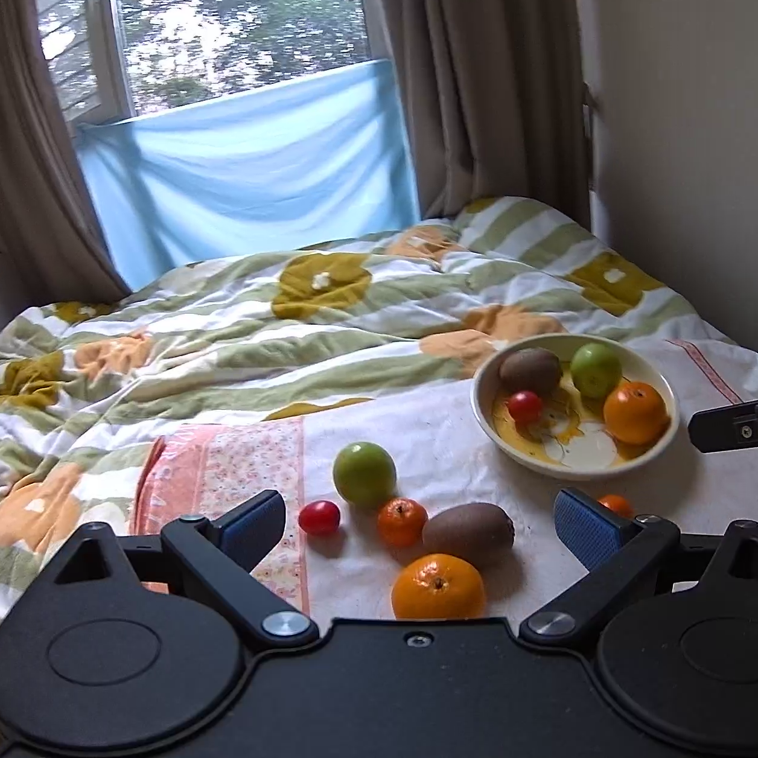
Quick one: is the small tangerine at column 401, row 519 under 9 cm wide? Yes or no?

yes

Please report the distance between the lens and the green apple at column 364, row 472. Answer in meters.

0.349 m

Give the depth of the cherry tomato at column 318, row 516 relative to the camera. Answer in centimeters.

34.4 cm

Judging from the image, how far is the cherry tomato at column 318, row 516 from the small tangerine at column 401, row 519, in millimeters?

70 mm

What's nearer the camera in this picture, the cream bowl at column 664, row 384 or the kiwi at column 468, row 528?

the kiwi

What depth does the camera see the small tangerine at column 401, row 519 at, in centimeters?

32.5 cm

